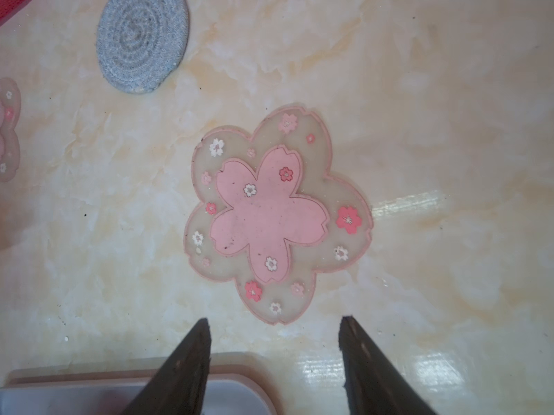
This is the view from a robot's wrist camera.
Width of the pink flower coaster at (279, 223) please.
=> 0.142 metres
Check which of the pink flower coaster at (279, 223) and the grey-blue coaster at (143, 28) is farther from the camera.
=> the grey-blue coaster
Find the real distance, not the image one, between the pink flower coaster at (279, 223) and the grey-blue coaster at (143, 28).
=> 0.212 metres
